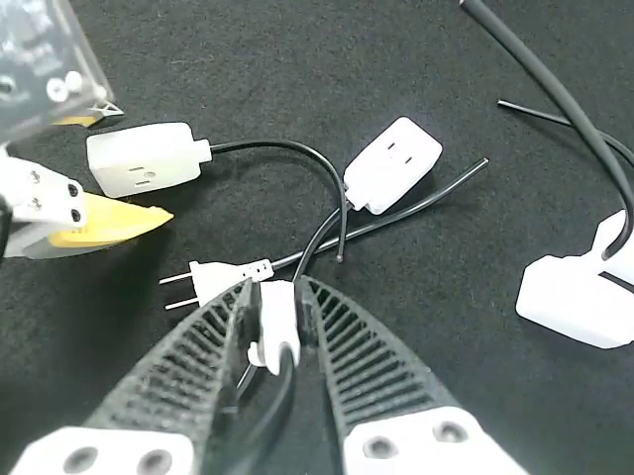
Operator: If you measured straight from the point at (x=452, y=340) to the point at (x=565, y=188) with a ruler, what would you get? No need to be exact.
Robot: 5 inches.
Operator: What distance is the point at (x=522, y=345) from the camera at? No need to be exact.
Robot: 9 inches.
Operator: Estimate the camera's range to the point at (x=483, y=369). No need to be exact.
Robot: 8 inches.
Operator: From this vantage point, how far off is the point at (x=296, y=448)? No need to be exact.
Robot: 8 inches.
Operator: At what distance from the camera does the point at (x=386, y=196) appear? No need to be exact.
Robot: 9 inches.
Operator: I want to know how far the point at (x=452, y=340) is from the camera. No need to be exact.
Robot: 9 inches.
